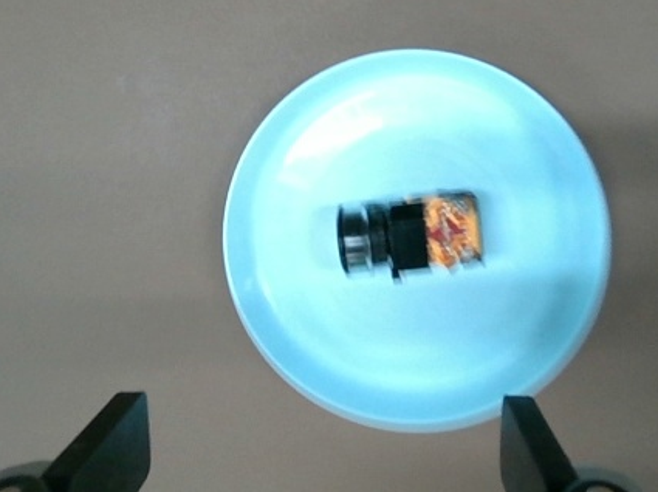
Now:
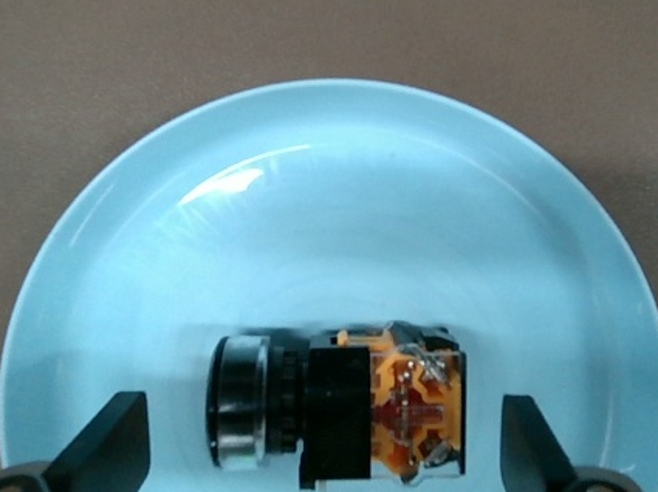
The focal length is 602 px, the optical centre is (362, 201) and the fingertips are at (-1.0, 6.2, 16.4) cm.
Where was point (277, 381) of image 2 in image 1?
[374, 225]
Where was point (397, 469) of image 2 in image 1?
[443, 261]
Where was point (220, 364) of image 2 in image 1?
[342, 219]
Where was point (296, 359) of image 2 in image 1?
[383, 212]
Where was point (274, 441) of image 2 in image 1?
[376, 257]
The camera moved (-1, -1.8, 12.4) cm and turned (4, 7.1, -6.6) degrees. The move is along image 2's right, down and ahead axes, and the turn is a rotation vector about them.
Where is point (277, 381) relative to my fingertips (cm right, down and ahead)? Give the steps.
Same point in image 1: (374, 225)
Lens distortion: small
Corrected for the turn = (374, 225) rotated by (-4, -7.1, 6.6) degrees = (294, 264)
Disparity in y = 264 - 381 = -117 px
Pixels from centre = 264 - 201 = 63 px
Depth = (focal length * move down - pixels from centre * move ahead) / disparity = (602 * (-1.8) - 63 * 12.4) / (-117) = (-1083.6 - 781.2) / (-117) = -1864.8 / (-117) = 15.9 cm
Right of the camera = (x - centre x) * depth / focal length = (277 - 362) * 15.9 / 602 = -2.2 cm
Down from the camera = (y - centre y) * depth / focal length = (381 - 201) * 15.9 / 602 = 4.8 cm
From the fingertips = (right, down, depth) - fingertips = (-2.2, 4.8, 15.9) - (-1.0, 6.2, 16.4) = (-1.2, -1.4, -0.5) cm
Between the fingers? maybe
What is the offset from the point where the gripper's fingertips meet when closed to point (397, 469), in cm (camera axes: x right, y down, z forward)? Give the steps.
Same point in image 1: (443, 261)
Lens distortion: small
Corrected for the turn = (443, 261) rotated by (-4, -7.1, 6.6) degrees = (359, 308)
Disparity in y = 308 - 469 = -161 px
Pixels from centre = 308 - 201 = 107 px
Depth = (focal length * move down - pixels from centre * move ahead) / disparity = (602 * (-1.8) - 107 * 12.4) / (-161) = (-1083.6 - 1326.8) / (-161) = -2410.4 / (-161) = 15.0 cm
Right of the camera = (x - centre x) * depth / focal length = (397 - 362) * 15.0 / 602 = 0.9 cm
Down from the camera = (y - centre y) * depth / focal length = (469 - 201) * 15.0 / 602 = 6.7 cm
From the fingertips = (right, down, depth) - fingertips = (0.9, 6.7, 15.0) - (-1.0, 6.2, 16.4) = (1.9, 0.5, -1.4) cm
Between the fingers? yes
